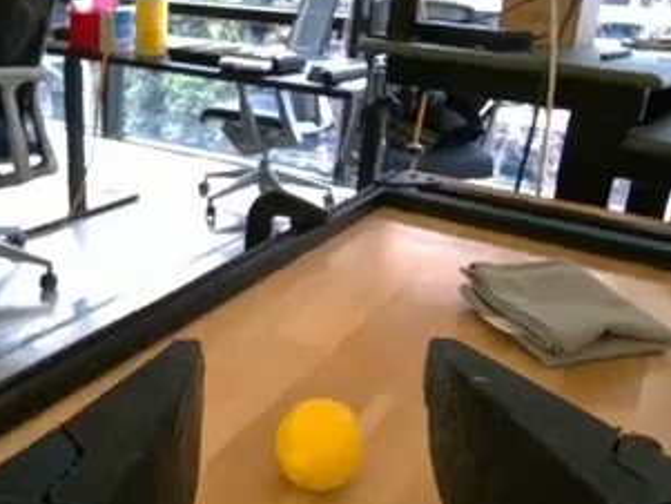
From the lens, the spot at x=337, y=70 is about 204.3 centimeters away.
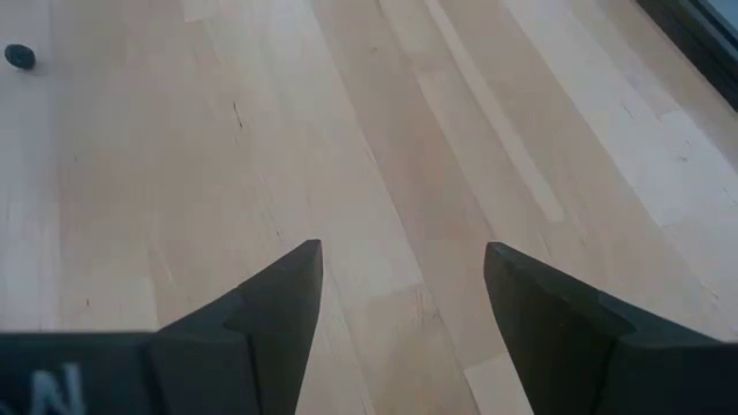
From the lens, the spot at x=710, y=123 is about 24.7 centimeters away.
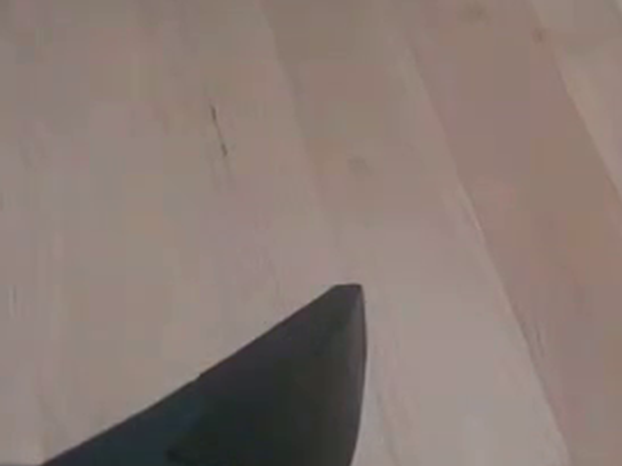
From the lens, the spot at x=33, y=363 is about 24.0 centimeters away.
